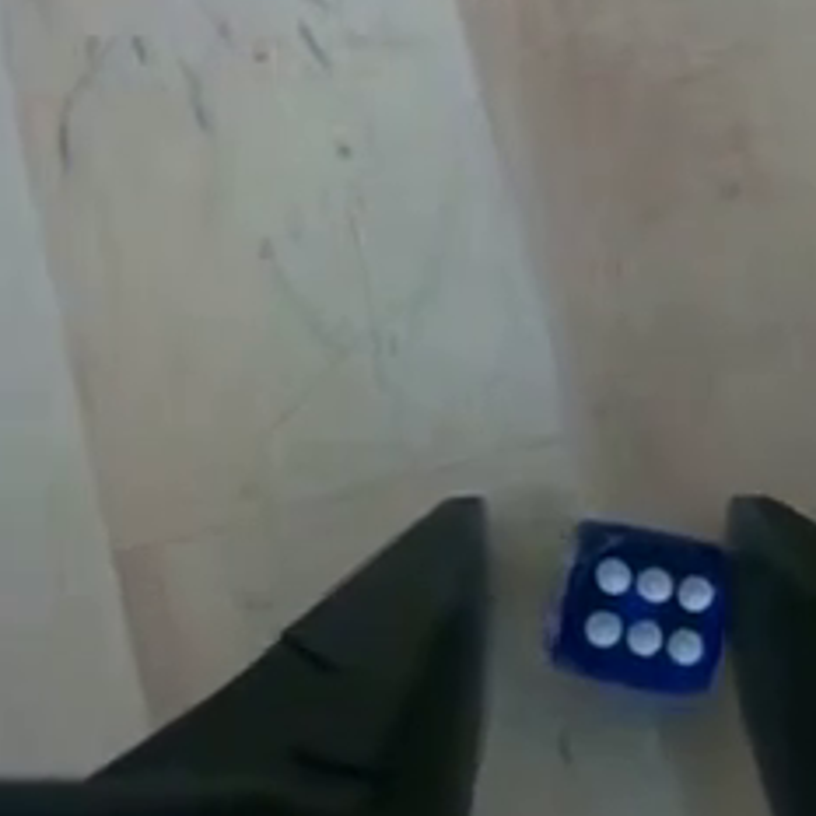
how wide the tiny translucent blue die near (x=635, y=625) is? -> 0.6 inches
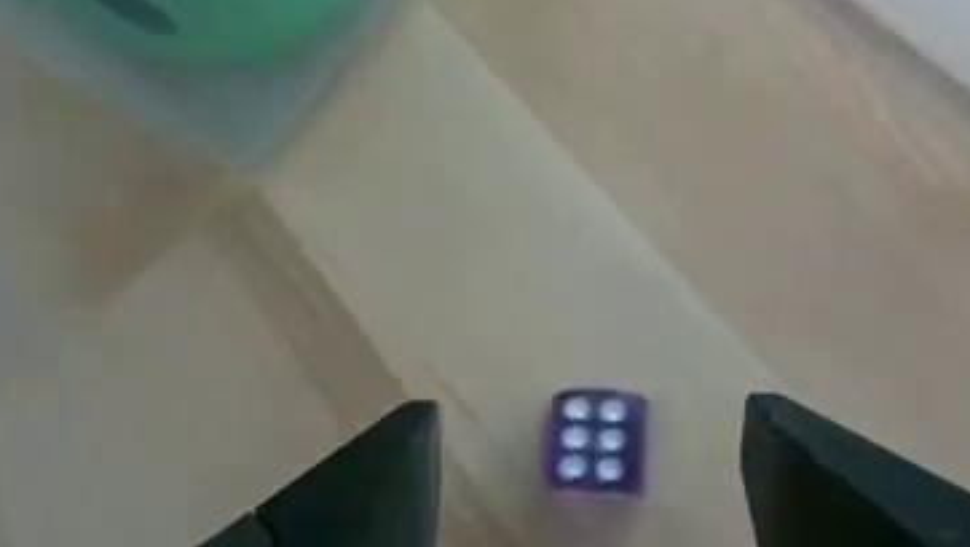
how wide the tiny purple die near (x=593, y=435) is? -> 0.6 inches
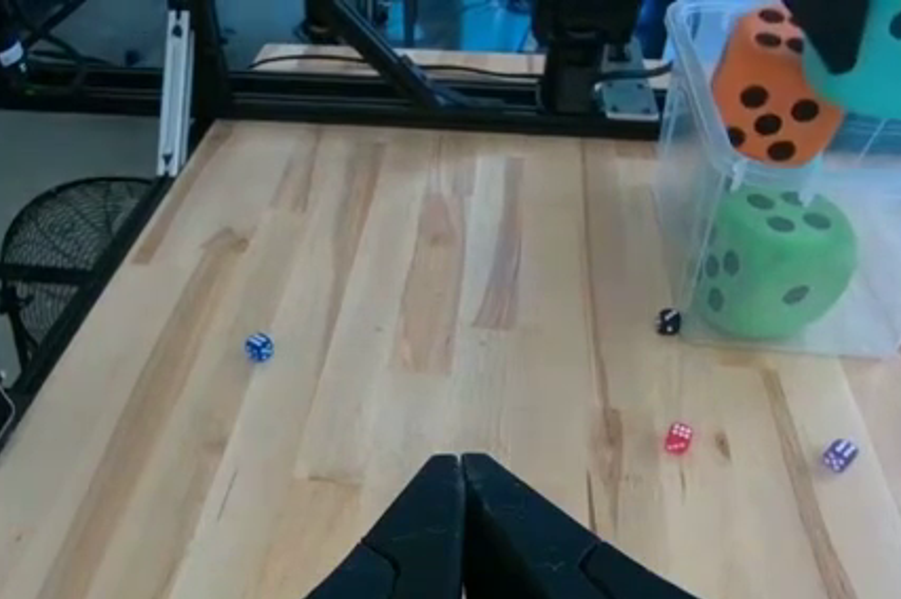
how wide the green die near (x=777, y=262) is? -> 3.5 inches
